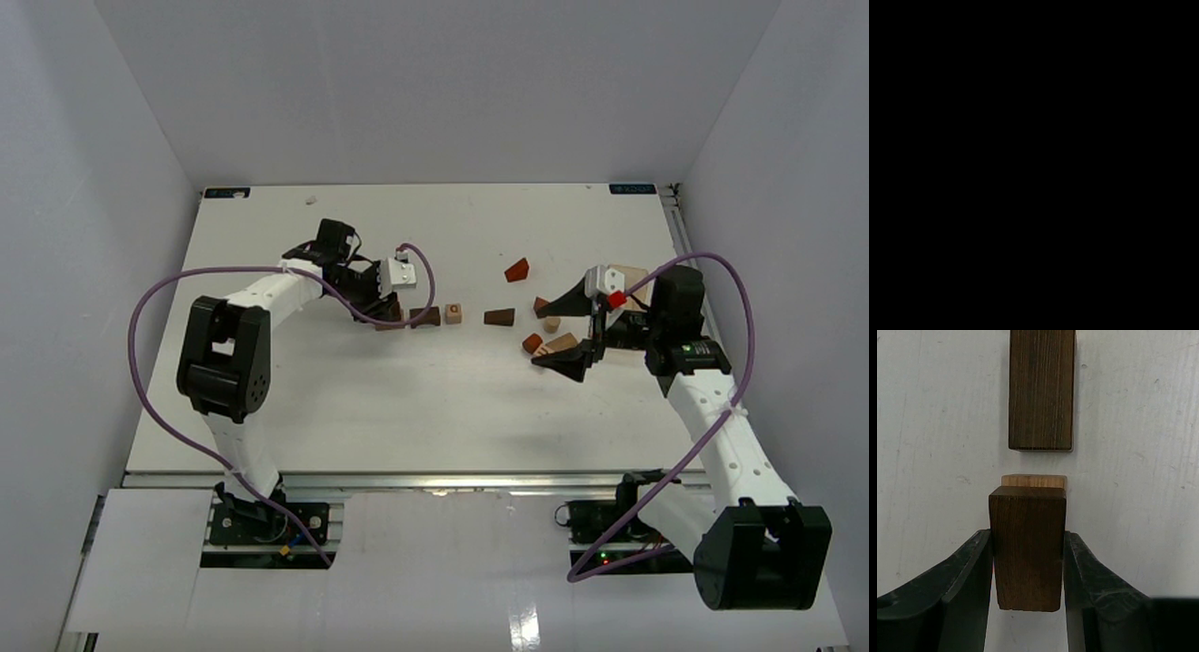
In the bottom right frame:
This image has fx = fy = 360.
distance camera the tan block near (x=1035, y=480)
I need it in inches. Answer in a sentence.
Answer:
The range from the camera to the tan block near (x=1035, y=480) is 6.4 in.
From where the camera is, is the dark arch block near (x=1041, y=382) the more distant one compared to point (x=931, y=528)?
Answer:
no
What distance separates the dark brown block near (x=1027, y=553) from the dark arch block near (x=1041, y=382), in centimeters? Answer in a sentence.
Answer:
The real-world distance between the dark brown block near (x=1027, y=553) and the dark arch block near (x=1041, y=382) is approximately 7.7 cm.
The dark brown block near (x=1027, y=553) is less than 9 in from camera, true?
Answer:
yes
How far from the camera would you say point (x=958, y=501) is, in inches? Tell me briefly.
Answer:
The camera is separated from point (x=958, y=501) by 8.0 in.
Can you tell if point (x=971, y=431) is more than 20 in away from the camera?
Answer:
no
